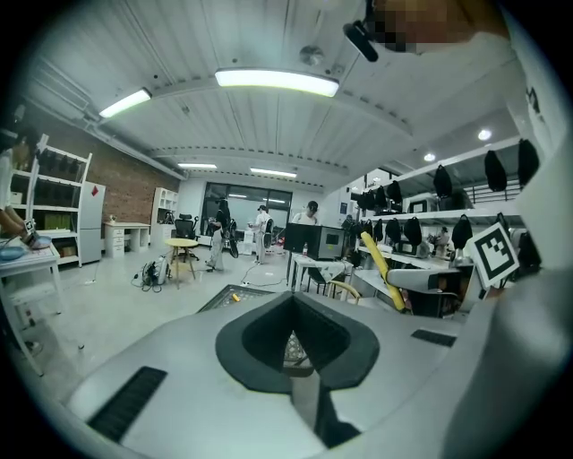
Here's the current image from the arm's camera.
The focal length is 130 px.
What depth would a depth sensor at the camera report for the spot at (195, 153)? Answer in feet.
Answer: 9.2 ft
Measure how much further back the spot at (200, 145) is relative to the spot at (306, 290). Answer in feet.
Answer: 1.2 ft
How far from the camera would you say the spot at (354, 147) is? Answer in feet.
Answer: 7.6 ft
